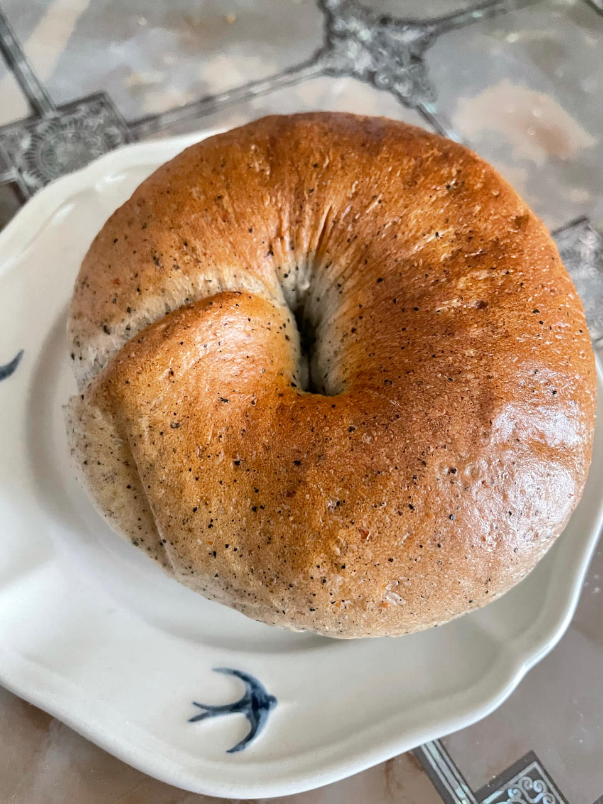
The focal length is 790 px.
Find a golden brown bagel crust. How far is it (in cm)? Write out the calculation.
Pixel: (387, 370)
Edges: (117, 214), (551, 539)
Size in pixels = √((551 − 117)² + (539 − 214)²) = 542 px
Physical size ≈ 10.5 cm
Depth = focal length × physical size / size in pixels = 790 × 10.5 / 542 = 15.3 cm
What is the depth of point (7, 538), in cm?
18.0
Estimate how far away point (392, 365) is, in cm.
15.3
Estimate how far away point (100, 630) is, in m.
0.178
